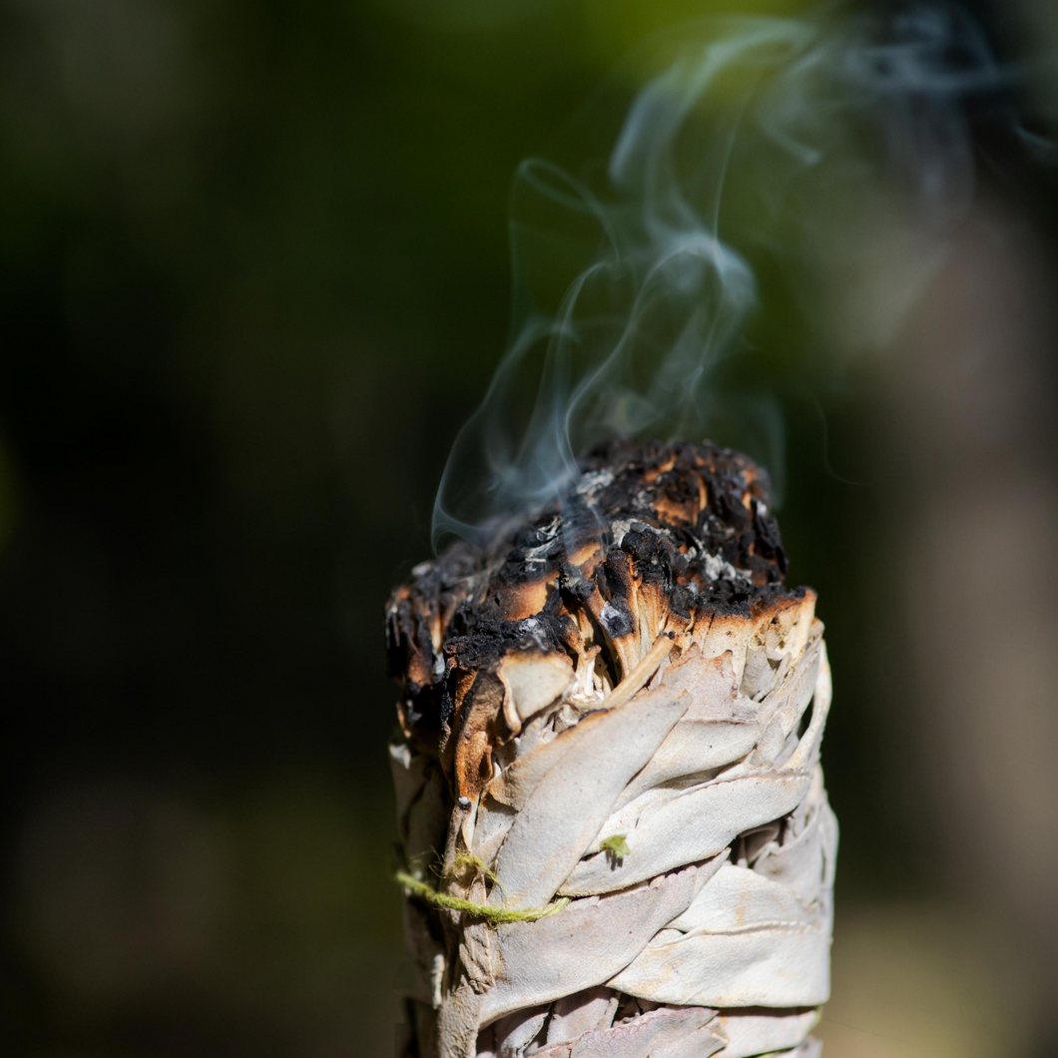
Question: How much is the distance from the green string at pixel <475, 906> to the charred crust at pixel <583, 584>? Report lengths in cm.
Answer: 2.7

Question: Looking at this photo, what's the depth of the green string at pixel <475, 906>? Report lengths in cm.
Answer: 10.8

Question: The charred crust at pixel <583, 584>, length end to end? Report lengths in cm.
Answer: 3.7

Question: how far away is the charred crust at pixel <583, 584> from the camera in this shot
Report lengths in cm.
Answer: 11.2

